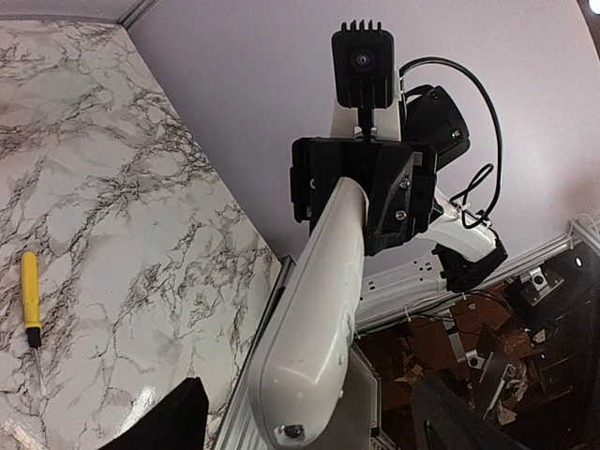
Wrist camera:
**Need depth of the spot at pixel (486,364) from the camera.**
Around 75.1 centimeters

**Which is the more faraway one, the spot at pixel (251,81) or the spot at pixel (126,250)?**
The spot at pixel (251,81)

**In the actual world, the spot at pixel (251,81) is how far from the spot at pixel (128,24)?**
Around 36.0 centimeters

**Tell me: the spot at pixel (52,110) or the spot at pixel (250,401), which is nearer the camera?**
The spot at pixel (250,401)

